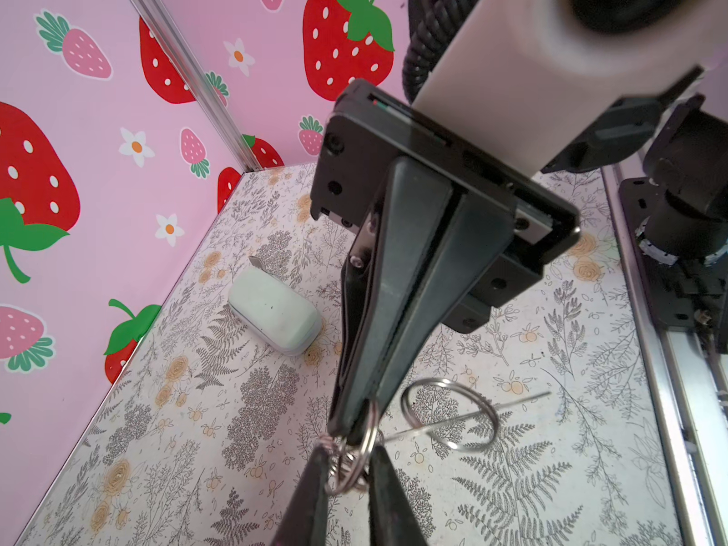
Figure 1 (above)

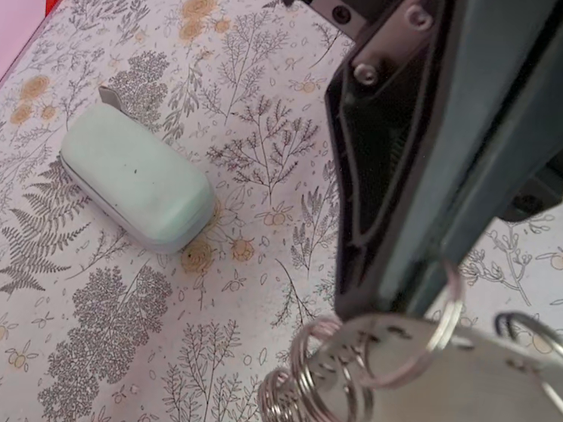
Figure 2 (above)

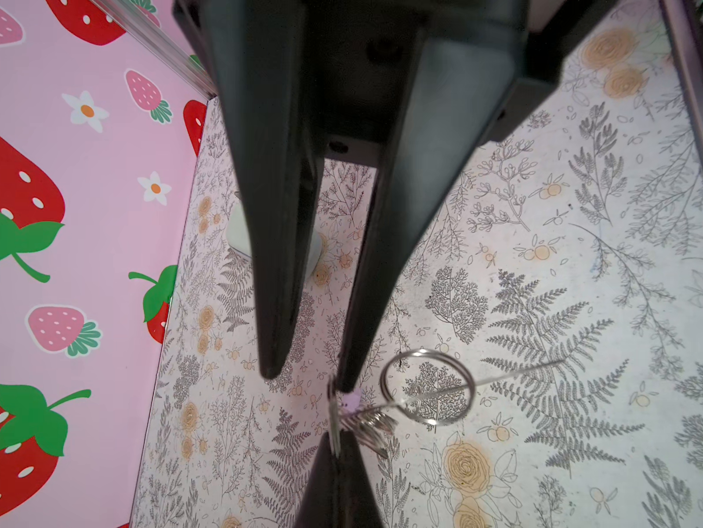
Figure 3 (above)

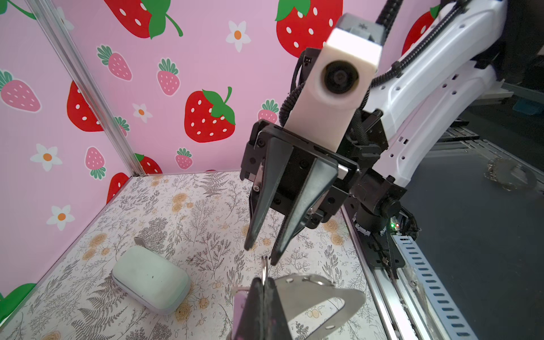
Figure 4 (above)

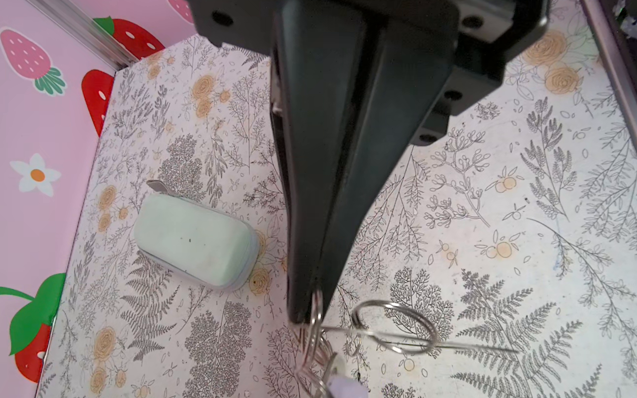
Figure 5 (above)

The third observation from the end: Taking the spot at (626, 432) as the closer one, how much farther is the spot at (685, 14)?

I'd say 2.0 inches.

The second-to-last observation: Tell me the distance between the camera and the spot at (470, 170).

Maybe 22.7 inches.

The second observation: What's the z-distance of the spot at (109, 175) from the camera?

Estimated at 16.6 inches.

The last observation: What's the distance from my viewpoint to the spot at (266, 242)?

I'd say 14.9 inches.

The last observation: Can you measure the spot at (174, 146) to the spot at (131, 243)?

It's about 5.7 inches.

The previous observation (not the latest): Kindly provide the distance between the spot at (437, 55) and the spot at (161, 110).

About 26.9 inches apart.

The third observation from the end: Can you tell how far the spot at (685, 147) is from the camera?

Around 9.9 inches.

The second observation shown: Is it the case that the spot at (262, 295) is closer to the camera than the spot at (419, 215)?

No.

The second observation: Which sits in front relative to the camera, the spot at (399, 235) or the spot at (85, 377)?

I'd say the spot at (399, 235).

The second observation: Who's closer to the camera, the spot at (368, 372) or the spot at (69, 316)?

The spot at (368, 372) is closer to the camera.

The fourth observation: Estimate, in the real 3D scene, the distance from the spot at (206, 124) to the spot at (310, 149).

22.3 inches or so.

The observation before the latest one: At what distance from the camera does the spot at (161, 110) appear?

The camera is 24.7 inches from the spot at (161, 110).

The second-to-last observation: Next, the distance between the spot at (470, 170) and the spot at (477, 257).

That's roughly 12.6 inches.

